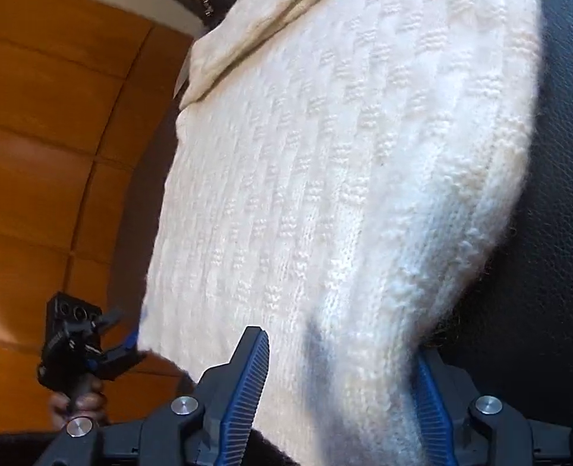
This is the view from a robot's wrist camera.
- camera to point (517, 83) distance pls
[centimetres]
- Somewhere near 10.1 cm.
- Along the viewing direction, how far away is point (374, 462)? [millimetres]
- Somewhere near 105 mm.
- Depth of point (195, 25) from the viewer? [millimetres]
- That's 1541 mm.
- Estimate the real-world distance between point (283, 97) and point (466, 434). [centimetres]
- roughly 23.4 cm
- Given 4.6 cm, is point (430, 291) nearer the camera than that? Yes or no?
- No
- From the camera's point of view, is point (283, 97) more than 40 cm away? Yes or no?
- No
